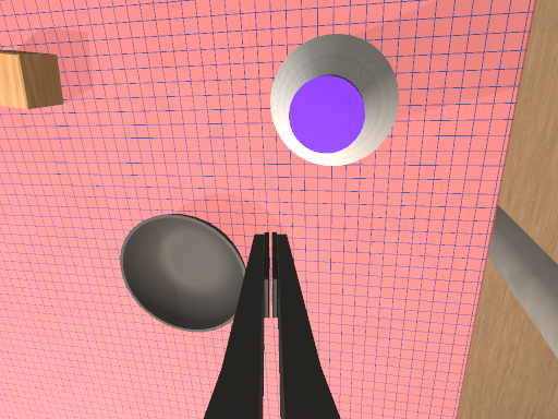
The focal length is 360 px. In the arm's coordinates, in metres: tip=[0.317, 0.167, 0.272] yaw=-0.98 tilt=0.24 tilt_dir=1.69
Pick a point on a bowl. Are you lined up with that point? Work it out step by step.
Bowl: pixel (183, 272)
Going straight down, the gripper lands at: (323, 131)
Offset right in the image ≈ -0.132 m
Offset up in the image ≈ -0.144 m
Image right, in the arm's axes = (cos(yaw), sin(yaw)) = (cos(-0.98), sin(-0.98)) = (0.557, -0.830)
Image up, in the arm's axes = (-sin(yaw), cos(yaw)) = (0.830, 0.557)
Move = offset right × image right + offset up × image up = -0.132 × (0.557, -0.830) + (-0.144) × (0.830, 0.557) = (-0.193, 0.029) m
Goal = tip + move = (0.317, 0.167) + (-0.193, 0.029) = (0.124, 0.196) m
Distance to move = √((-0.193)² + 0.029²) = 0.195 m
Lined up (within 0.02 m)? 0.195 ≥ 0.02, so no
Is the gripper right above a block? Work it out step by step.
Block: pixel (29, 80)
Going straight down, the gripper lands at: (323, 131)
Offset right in the image ≈ -0.229 m
Offset up in the image ≈ 0.037 m
Image right, in the arm's axes = (cos(yaw), sin(yaw)) = (cos(-0.98), sin(-0.98)) = (0.557, -0.830)
Image up, in the arm's axes = (-sin(yaw), cos(yaw)) = (0.830, 0.557)
Move = offset right × image right + offset up × image up = -0.229 × (0.557, -0.830) + 0.037 × (0.830, 0.557) = (-0.097, 0.211) m
Goal = tip + move = (0.317, 0.167) + (-0.097, 0.211) = (0.220, 0.378) m
Distance to move = √((-0.097)² + 0.211²) = 0.232 m
Lined up (within 0.02 m)? 0.232 ≥ 0.02, so no
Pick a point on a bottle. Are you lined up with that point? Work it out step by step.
Bottle: pixel (335, 99)
Going straight down, the gripper lands at: (323, 131)
Offset right in the image ≈ 0.014 m
Offset up in the image ≈ 0.039 m
Image right, in the arm's axes = (cos(yaw), sin(yaw)) = (cos(-0.98), sin(-0.98)) = (0.557, -0.830)
Image up, in the arm's axes = (-sin(yaw), cos(yaw)) = (0.830, 0.557)
Move = offset right × image right + offset up × image up = 0.014 × (0.557, -0.830) + 0.039 × (0.830, 0.557) = (0.040, 0.010) m
Goal = tip + move = (0.317, 0.167) + (0.040, 0.010) = (0.357, 0.177) m
Distance to move = √(0.040² + 0.010²) = 0.041 m
Lined up (within 0.02 m)? 0.041 ≥ 0.02, so no
